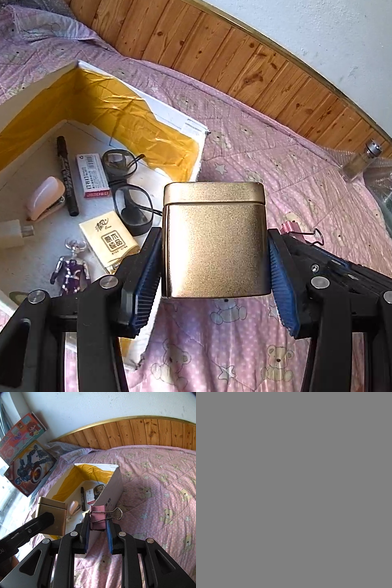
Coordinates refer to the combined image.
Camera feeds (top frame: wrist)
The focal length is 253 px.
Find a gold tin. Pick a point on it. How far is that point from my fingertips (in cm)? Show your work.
Where the fingertips would meet: at (214, 234), depth: about 13.1 cm
Gold tin: at (215, 239), depth: about 10.3 cm
Forward = object depth - fingertip depth = 10.3 - 13.1 = -2.8 cm
Right of the fingertips: about 0.0 cm
Down from the fingertips: about -0.5 cm
Total distance = sqrt(forward^2 + right^2 + down^2) = sqrt((-2.8)^2 + 0.0^2 + (-0.5)^2) = 2.8 cm
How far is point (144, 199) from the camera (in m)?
0.36
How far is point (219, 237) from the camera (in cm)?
10.3
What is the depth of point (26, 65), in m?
0.40
